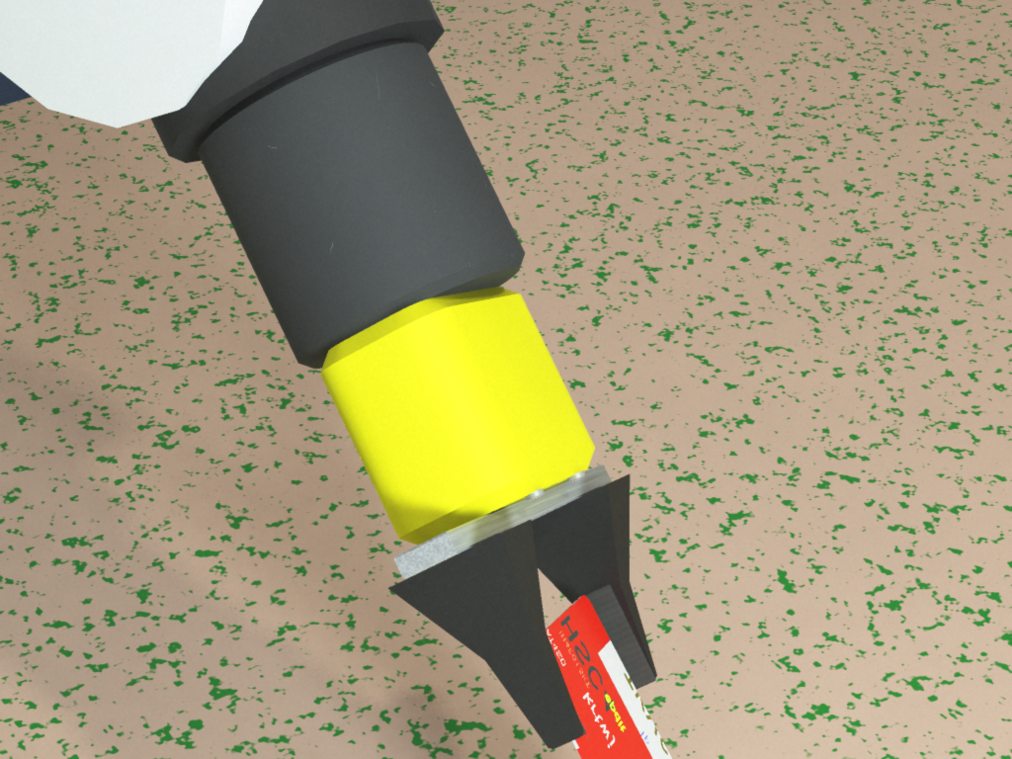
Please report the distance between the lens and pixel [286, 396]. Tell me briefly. 37.3 inches.
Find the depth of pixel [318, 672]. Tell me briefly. That's 31.5 inches.
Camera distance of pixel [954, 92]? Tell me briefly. It's roughly 46.4 inches from the lens.
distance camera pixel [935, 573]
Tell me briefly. That's 33.3 inches.
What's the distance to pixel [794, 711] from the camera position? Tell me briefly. It's about 30.8 inches away.
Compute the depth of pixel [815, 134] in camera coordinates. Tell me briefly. 44.9 inches from the camera.
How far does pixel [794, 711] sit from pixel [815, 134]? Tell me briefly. That's roughly 16.9 inches.
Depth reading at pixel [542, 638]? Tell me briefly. Somewhere near 23.0 inches.
